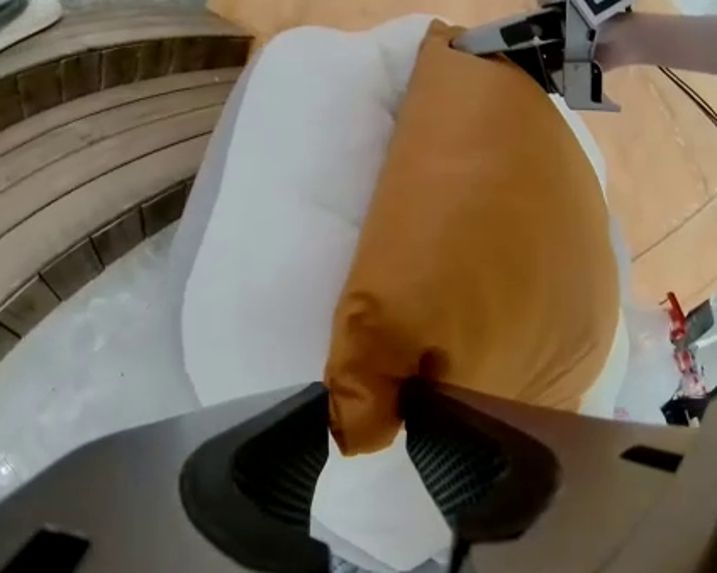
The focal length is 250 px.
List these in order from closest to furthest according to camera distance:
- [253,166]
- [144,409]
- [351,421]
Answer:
[351,421] < [253,166] < [144,409]

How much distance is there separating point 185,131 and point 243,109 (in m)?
0.375

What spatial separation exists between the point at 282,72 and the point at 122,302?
0.390m

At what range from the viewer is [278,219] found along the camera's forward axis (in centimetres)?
15.6

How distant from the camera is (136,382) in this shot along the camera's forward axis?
28.9 centimetres

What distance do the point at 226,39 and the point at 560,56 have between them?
75.4 cm

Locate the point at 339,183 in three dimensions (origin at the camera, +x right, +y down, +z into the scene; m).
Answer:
(-0.013, -0.071, 0.168)

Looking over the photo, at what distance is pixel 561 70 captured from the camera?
0.503 ft

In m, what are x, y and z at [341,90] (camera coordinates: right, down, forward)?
(-0.014, -0.157, 0.171)

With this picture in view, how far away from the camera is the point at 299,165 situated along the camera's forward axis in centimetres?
16.1

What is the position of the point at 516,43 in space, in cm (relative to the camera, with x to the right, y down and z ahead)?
(15.0, -22.5, 15.4)

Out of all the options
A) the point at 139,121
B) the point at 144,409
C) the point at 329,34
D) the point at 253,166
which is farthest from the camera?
the point at 139,121

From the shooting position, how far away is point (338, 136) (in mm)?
169

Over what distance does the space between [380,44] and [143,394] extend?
541mm

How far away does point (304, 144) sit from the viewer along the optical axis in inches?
6.36

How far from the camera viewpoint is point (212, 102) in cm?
44.6

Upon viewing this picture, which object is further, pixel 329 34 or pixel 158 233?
pixel 158 233

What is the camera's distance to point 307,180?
162mm

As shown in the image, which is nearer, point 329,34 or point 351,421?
point 351,421

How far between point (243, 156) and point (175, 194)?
11.77 inches

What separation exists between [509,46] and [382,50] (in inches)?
5.21

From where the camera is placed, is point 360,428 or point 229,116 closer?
point 360,428

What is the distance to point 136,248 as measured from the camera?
0.343 meters
